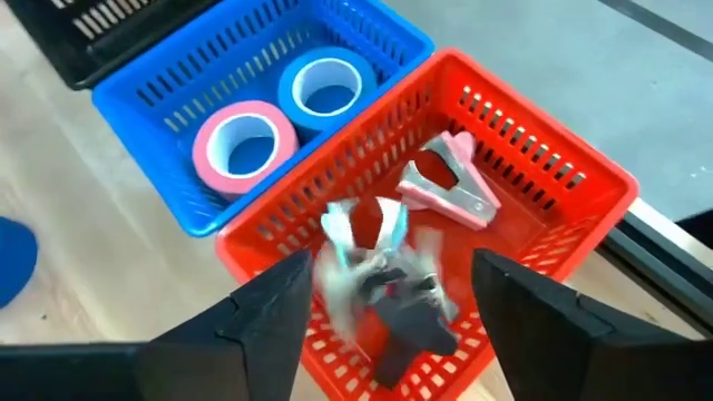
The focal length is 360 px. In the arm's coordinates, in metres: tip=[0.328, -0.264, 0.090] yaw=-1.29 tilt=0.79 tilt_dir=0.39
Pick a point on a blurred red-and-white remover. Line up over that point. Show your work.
Blurred red-and-white remover: pixel (341, 225)
Where the gripper would land: (400, 292)
Error right in the picture ~ -0.029 m
Error up in the picture ~ 0.037 m
Picture right, in the arm's axes = (cos(yaw), sin(yaw)) = (cos(-1.29), sin(-1.29)) = (0.277, -0.961)
Picture up, in the arm's axes = (-sin(yaw), cos(yaw)) = (0.961, 0.277)
Move = error right * picture right + error up * picture up = -0.029 * (0.277, -0.961) + 0.037 * (0.961, 0.277) = (0.028, 0.038) m
New position = tip + move = (0.328, -0.264) + (0.028, 0.038) = (0.356, -0.226) m
Distance to move = sqrt(0.028**2 + 0.038**2) = 0.047 m
Lined up already (within 0.02 m)? 0.047 >= 0.02, so no
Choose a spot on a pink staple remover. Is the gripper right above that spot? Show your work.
Pink staple remover: pixel (470, 201)
Where the gripper would land: (400, 292)
Error right in the picture ~ 0.041 m
Error up in the picture ~ 0.054 m
Picture right, in the arm's axes = (cos(yaw), sin(yaw)) = (cos(-1.29), sin(-1.29)) = (0.277, -0.961)
Picture up, in the arm's axes = (-sin(yaw), cos(yaw)) = (0.961, 0.277)
Move = error right * picture right + error up * picture up = 0.041 * (0.277, -0.961) + 0.054 * (0.961, 0.277) = (0.063, -0.024) m
New position = tip + move = (0.328, -0.264) + (0.063, -0.024) = (0.391, -0.288) m
Distance to move = sqrt(0.063**2 + (-0.024)**2) = 0.067 m
Lined up (within 0.02 m)? 0.067 >= 0.02, so no
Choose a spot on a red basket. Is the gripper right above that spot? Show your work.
Red basket: pixel (557, 167)
Where the gripper would land: (400, 292)
Error right in the picture ~ 0.079 m
Error up in the picture ~ 0.061 m
Picture right, in the arm's axes = (cos(yaw), sin(yaw)) = (cos(-1.29), sin(-1.29)) = (0.277, -0.961)
Picture up, in the arm's axes = (-sin(yaw), cos(yaw)) = (0.961, 0.277)
Move = error right * picture right + error up * picture up = 0.079 * (0.277, -0.961) + 0.061 * (0.961, 0.277) = (0.081, -0.059) m
New position = tip + move = (0.328, -0.264) + (0.081, -0.059) = (0.409, -0.323) m
Distance to move = sqrt(0.081**2 + (-0.059)**2) = 0.100 m
Lined up (within 0.02 m)? 0.100 >= 0.02, so no
